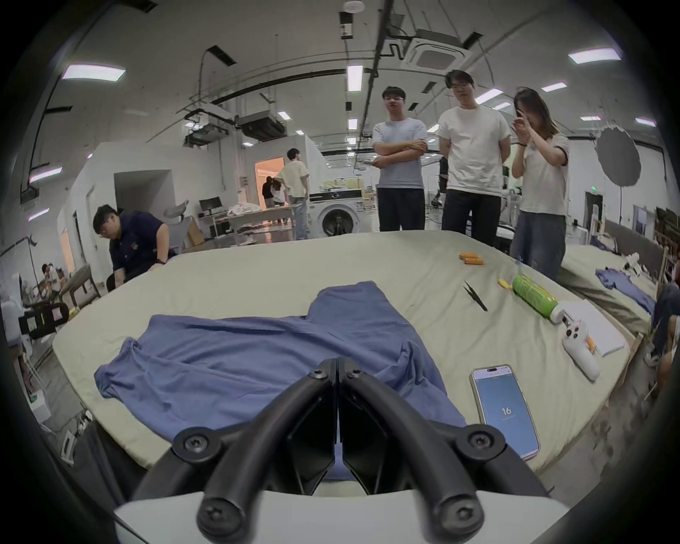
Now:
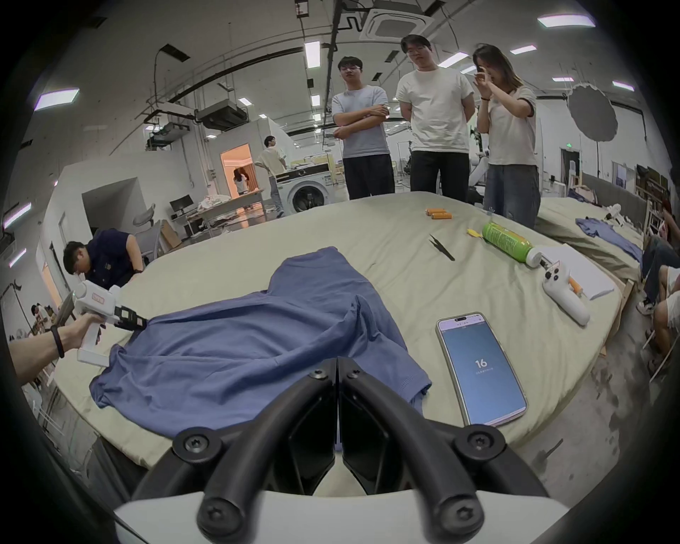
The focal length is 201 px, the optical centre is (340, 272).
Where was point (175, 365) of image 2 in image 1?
[202, 377]
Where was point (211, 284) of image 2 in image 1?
[243, 298]
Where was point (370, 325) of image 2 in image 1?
[418, 371]
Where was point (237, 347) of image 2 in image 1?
[274, 372]
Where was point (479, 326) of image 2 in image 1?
[507, 377]
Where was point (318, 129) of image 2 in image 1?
[351, 152]
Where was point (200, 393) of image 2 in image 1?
[231, 412]
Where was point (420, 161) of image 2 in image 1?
[454, 200]
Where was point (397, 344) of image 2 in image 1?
[439, 389]
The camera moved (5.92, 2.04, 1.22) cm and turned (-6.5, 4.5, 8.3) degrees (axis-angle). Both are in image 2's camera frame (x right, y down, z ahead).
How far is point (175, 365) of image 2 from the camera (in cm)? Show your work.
Match in image 1: (202, 377)
Lens distortion: too large to triangulate
Estimated depth ≈ 24.6 cm
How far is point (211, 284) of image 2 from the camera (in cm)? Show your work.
Match in image 1: (243, 298)
Lens distortion: too large to triangulate
Estimated depth ≈ 49.9 cm
